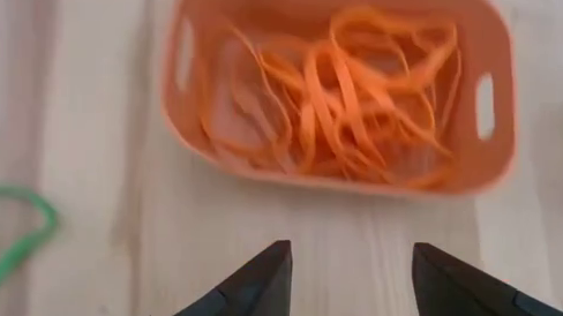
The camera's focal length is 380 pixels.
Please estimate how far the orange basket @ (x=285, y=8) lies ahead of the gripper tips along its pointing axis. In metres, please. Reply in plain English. For the fingertips to be even with the orange basket @ (x=285, y=8), the arm must advance 0.120 m.
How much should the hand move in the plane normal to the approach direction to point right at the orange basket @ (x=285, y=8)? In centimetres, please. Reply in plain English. In the gripper's frame, pointing the fingers straight at the orange basket @ (x=285, y=8) calls for a shift of 2.8 cm left and 7.8 cm up.
